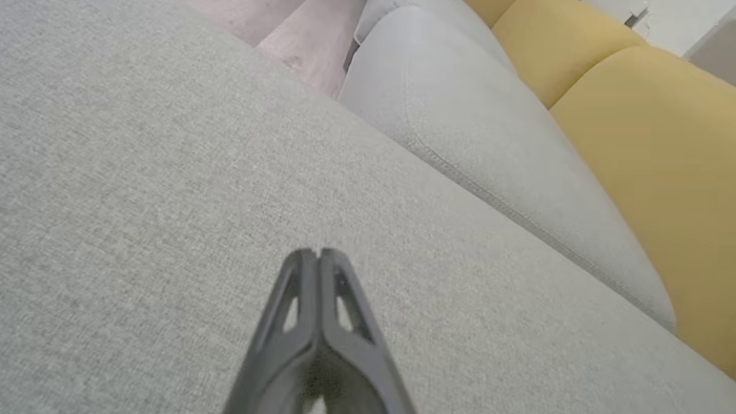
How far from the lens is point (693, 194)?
1015mm

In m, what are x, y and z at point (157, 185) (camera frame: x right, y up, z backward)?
(-0.092, 0.010, -0.217)

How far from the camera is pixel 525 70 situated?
201.9 centimetres

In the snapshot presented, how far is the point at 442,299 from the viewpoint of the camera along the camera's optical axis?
0.29 m

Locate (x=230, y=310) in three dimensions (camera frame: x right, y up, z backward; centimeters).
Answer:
(-5.3, -4.0, -19.5)

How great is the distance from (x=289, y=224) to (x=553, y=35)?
2007 millimetres

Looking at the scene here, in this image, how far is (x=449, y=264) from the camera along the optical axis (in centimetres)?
32.7

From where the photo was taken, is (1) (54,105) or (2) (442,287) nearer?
(1) (54,105)

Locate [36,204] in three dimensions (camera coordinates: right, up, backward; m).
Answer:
(-0.120, 0.001, -0.174)

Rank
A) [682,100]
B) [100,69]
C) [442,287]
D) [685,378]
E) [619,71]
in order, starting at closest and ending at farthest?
[100,69] → [442,287] → [685,378] → [682,100] → [619,71]

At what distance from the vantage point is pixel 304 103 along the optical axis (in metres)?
0.40

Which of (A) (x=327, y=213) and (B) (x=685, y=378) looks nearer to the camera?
(A) (x=327, y=213)

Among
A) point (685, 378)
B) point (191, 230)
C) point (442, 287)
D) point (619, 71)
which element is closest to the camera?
point (191, 230)

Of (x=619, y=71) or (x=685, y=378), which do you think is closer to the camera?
(x=685, y=378)

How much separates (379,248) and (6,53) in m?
0.21

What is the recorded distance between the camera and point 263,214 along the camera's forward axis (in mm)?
249

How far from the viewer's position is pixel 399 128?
0.70 metres

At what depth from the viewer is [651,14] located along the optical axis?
2162 millimetres

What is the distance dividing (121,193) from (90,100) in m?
0.06

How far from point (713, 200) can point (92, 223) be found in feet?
3.49

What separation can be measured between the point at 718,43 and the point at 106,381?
6.782 feet

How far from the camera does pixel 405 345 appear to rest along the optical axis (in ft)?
0.80

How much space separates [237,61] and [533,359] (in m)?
0.29
